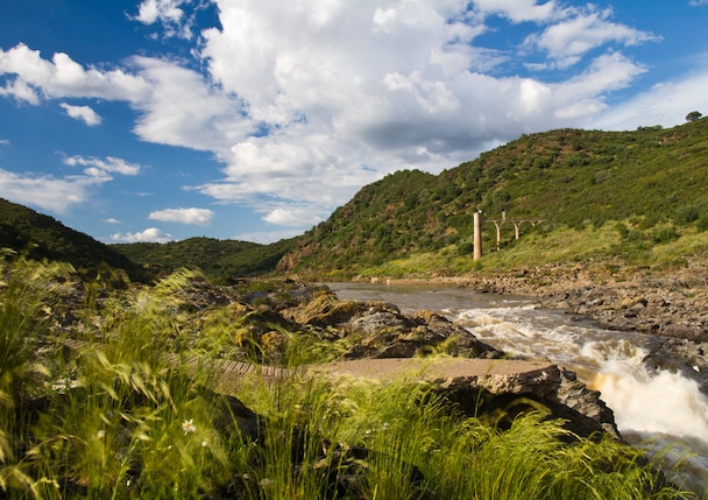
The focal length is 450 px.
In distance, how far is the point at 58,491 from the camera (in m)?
1.82

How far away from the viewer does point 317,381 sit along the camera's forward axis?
12.1ft

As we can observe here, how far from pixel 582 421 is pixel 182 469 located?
5.79 metres

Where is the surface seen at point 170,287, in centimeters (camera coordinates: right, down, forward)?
(-119, 24, 292)

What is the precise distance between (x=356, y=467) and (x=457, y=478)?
0.67 meters

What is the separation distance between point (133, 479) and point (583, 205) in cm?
5109

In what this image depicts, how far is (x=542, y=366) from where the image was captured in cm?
619

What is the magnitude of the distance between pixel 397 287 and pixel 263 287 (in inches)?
559

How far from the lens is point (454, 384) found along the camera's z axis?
582cm

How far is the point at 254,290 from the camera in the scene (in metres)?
27.3

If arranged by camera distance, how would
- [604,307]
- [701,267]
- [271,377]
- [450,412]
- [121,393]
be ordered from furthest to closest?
[701,267], [604,307], [450,412], [271,377], [121,393]

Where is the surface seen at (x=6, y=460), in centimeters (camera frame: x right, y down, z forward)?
(-154, 93, 198)

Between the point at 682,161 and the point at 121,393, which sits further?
the point at 682,161

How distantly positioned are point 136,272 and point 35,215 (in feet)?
41.2

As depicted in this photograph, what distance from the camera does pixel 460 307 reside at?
2322 cm

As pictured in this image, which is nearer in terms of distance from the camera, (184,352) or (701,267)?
(184,352)

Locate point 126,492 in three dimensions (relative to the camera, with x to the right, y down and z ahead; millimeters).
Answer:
(-1037, 1104, 2038)

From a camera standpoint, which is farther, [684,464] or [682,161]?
[682,161]

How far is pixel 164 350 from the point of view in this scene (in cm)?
284

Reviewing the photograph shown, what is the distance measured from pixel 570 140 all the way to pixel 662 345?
74734 millimetres

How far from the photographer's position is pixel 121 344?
8.32 ft

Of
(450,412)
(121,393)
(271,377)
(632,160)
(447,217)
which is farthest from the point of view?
(447,217)

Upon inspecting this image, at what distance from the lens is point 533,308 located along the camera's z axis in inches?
850
